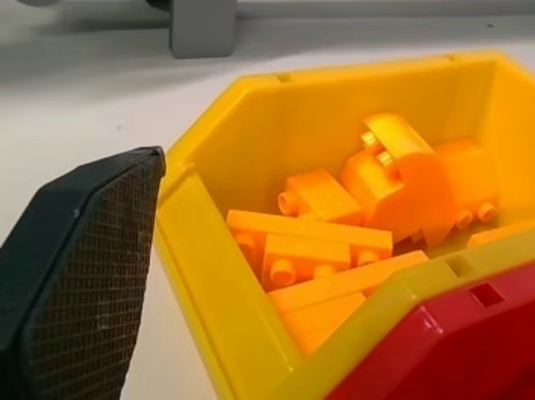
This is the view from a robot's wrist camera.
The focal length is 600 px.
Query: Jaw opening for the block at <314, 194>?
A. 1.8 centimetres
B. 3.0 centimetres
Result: B
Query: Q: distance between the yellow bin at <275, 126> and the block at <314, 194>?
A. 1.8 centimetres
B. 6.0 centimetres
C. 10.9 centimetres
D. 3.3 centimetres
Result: D
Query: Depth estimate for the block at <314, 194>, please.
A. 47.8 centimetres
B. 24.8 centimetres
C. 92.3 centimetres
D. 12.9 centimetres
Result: B
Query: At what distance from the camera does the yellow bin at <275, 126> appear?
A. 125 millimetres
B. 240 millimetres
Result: B
